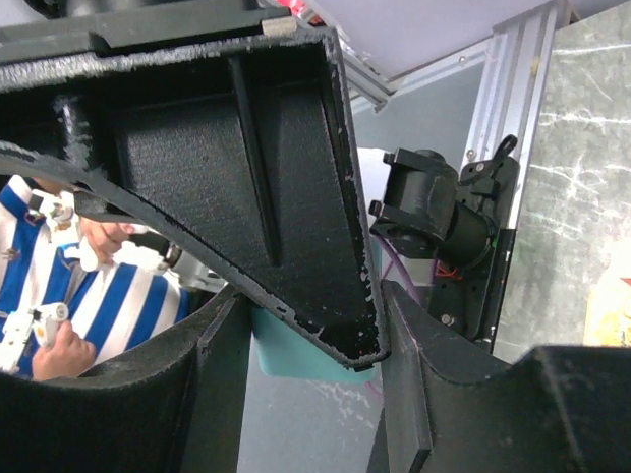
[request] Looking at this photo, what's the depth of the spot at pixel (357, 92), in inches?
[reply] 28.9 in
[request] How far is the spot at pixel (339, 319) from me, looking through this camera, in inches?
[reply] 4.4 in
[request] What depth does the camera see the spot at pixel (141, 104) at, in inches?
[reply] 4.2 in
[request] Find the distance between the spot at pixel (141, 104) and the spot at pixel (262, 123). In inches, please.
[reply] 1.1 in
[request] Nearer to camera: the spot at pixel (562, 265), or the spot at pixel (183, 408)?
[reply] the spot at pixel (183, 408)
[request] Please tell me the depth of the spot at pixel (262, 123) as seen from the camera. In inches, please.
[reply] 4.2 in
